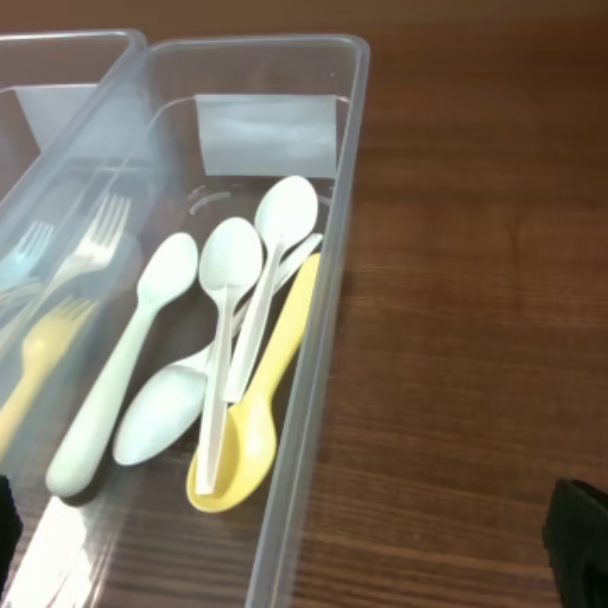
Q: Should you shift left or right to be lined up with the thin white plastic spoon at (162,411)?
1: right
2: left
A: 2
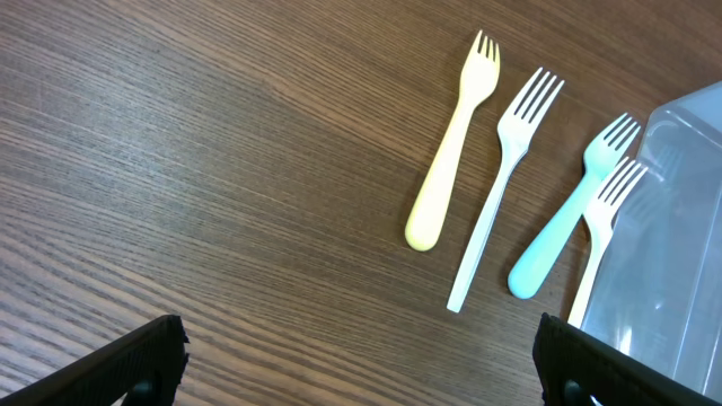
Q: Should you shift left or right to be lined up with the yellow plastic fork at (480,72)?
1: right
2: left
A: 1
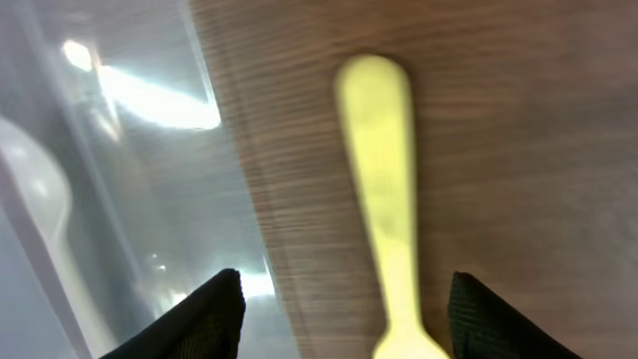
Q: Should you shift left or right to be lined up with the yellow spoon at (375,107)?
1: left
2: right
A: 2
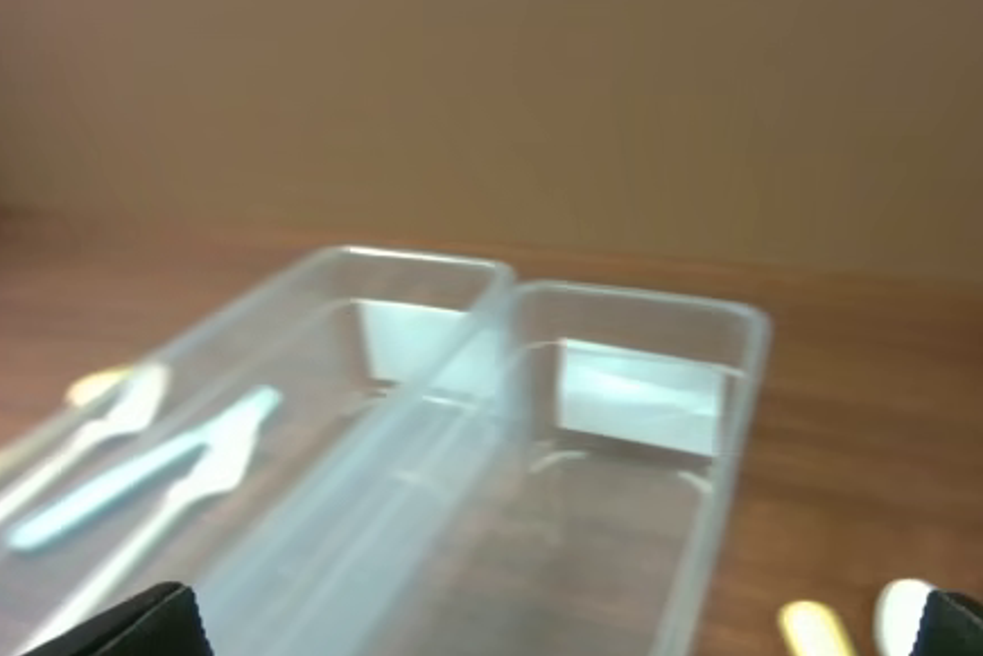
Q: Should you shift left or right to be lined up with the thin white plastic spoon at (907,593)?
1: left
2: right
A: 2
